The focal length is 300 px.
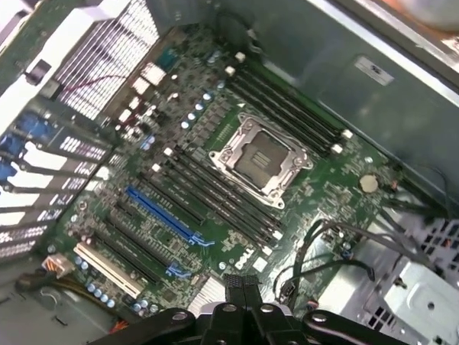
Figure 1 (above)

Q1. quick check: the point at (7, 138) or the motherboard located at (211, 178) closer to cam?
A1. the point at (7, 138)

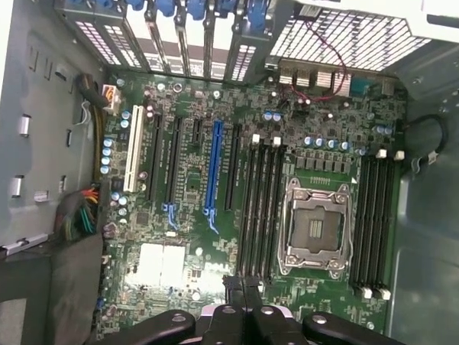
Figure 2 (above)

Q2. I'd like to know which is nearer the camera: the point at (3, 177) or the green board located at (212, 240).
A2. the point at (3, 177)

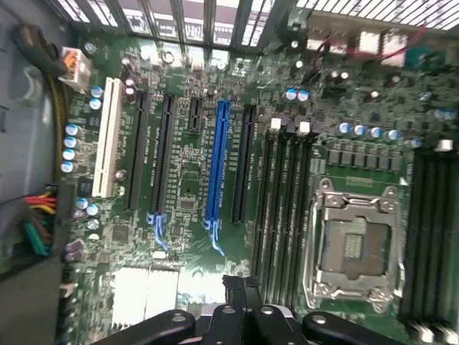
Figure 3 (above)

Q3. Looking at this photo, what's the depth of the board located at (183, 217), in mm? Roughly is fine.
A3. 230 millimetres

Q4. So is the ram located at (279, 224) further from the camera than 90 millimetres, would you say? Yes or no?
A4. yes

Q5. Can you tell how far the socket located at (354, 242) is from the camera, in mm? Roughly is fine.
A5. 239 millimetres

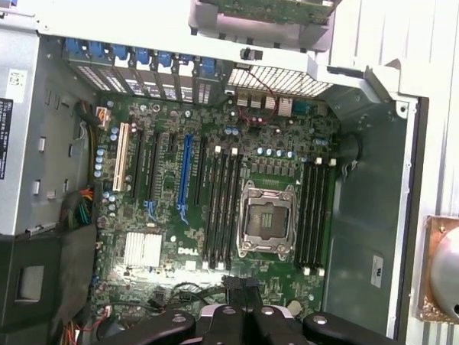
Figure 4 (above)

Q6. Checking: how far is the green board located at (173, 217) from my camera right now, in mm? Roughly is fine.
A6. 392 millimetres

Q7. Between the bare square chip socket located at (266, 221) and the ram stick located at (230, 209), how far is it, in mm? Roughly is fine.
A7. 52 millimetres

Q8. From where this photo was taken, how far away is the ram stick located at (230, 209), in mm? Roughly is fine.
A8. 400 millimetres

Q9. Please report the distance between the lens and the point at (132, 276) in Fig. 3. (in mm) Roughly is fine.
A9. 223 millimetres

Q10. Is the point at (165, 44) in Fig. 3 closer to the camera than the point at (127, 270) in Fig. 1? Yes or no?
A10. yes

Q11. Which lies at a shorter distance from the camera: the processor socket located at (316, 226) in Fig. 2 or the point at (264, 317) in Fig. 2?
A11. the point at (264, 317) in Fig. 2

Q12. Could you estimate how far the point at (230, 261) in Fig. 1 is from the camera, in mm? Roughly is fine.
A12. 334 millimetres

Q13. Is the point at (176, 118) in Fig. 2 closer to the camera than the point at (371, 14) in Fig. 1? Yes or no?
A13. no

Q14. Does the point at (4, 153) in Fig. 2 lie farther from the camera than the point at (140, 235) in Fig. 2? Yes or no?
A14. no

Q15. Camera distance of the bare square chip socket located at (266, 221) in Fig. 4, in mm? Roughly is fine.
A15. 405 millimetres

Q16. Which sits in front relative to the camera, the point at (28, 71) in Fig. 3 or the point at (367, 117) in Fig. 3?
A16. the point at (28, 71) in Fig. 3

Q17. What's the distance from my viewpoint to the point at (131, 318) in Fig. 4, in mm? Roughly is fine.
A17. 383 millimetres

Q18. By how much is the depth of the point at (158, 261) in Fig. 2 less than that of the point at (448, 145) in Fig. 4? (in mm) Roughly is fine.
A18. 161 millimetres

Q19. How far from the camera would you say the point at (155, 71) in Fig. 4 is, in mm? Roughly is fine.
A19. 289 millimetres

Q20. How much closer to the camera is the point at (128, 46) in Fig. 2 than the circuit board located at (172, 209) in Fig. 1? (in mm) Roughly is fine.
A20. 85 millimetres

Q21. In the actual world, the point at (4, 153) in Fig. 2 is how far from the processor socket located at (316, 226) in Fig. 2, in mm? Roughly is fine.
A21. 278 millimetres

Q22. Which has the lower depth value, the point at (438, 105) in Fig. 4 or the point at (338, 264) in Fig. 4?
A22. the point at (338, 264) in Fig. 4

